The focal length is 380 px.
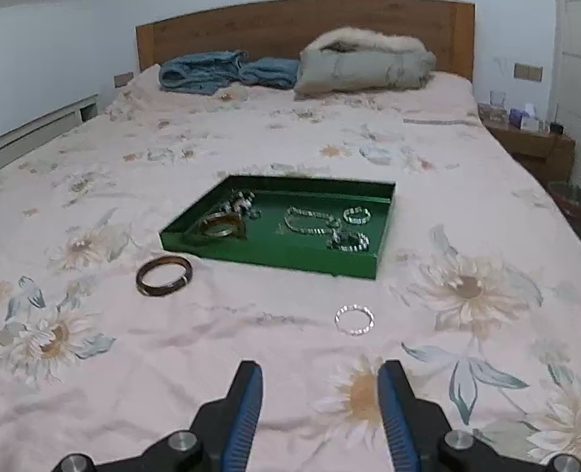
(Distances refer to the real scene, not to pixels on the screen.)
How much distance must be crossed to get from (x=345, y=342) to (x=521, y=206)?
0.427 meters

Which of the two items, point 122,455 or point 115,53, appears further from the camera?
point 115,53

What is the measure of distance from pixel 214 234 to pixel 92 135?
3.826 ft

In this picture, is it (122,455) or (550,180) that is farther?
(550,180)

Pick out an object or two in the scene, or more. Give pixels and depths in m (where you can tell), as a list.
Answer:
- green tray (265, 260): 0.455 m
- thin silvery ring bracelet (354, 319)
- dark brown bangle (165, 275)
- wide bed (265, 348): 0.340 m

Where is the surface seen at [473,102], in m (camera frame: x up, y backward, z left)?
(0.535, -1.261, -0.694)

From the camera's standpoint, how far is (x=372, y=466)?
0.737ft

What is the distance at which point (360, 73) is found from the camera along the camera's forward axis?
1.320 metres

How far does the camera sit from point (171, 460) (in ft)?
0.215

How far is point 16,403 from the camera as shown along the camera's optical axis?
11.17 inches

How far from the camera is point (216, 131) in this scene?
1.117m

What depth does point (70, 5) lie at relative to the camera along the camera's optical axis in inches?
68.86

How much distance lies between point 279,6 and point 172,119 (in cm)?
87.0

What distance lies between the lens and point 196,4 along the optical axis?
5.813 feet

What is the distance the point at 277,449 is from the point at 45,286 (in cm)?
41.5

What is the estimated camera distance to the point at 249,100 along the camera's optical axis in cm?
152.4

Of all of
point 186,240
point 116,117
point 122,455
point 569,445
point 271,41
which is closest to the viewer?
point 569,445

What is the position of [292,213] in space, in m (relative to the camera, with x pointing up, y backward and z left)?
(0.035, -0.577, -0.003)
